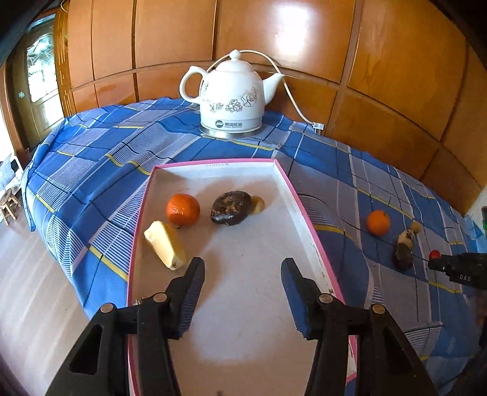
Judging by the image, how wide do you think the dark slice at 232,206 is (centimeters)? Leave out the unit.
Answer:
4.4
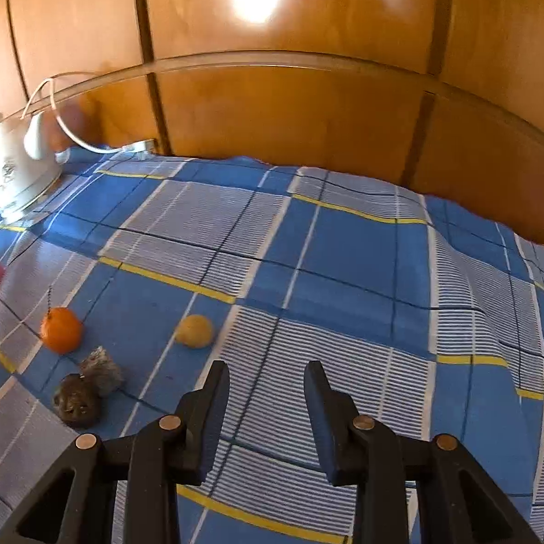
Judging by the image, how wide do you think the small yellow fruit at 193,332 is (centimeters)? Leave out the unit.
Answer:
2.9
